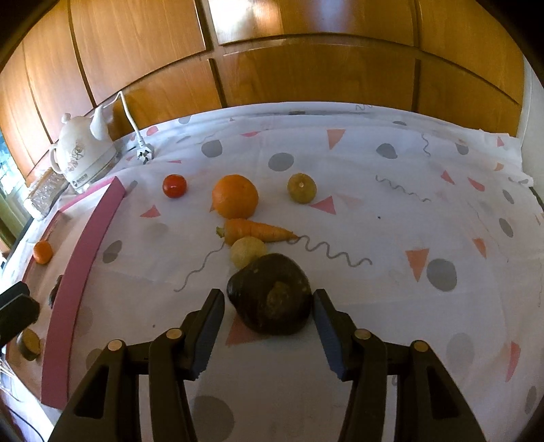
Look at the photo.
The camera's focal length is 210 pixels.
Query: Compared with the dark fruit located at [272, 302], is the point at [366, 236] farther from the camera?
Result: yes
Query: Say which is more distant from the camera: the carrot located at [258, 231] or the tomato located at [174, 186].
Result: It's the tomato.
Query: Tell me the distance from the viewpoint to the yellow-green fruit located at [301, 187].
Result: Estimated at 17.6 centimeters.
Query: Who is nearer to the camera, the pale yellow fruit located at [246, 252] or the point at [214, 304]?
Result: I'd say the point at [214, 304].
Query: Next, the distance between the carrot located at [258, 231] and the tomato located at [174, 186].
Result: About 11.8 centimeters apart.
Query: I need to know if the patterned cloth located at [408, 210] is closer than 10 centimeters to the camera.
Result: no
